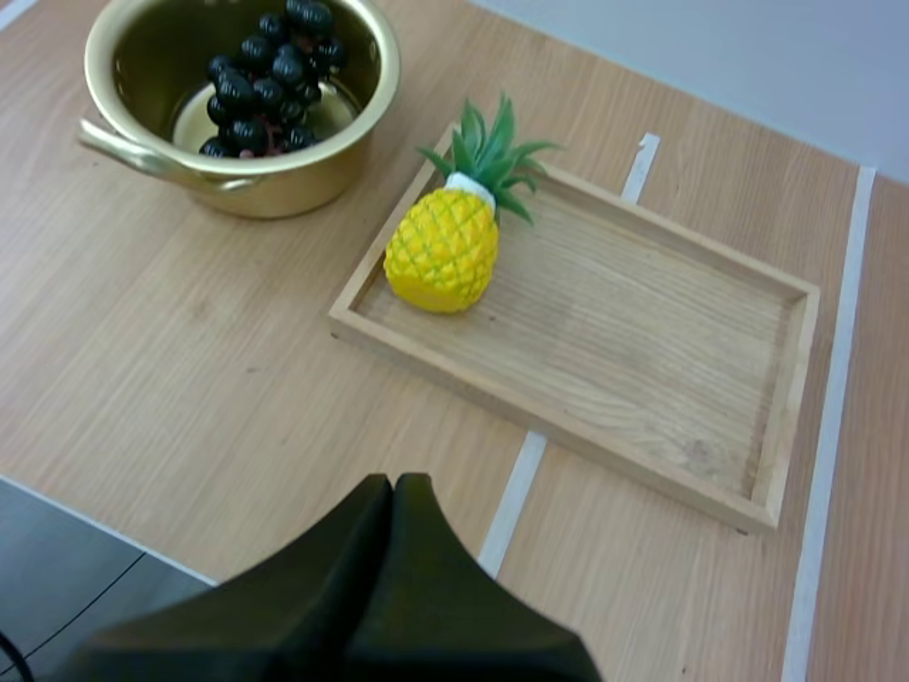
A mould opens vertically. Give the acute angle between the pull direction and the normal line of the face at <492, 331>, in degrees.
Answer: approx. 0 degrees
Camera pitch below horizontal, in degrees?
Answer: approx. 66 degrees
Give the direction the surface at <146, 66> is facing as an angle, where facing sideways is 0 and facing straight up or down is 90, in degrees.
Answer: approx. 6 degrees
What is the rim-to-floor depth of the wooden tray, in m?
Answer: approx. 0.016 metres
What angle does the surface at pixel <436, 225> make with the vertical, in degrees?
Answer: approx. 77 degrees
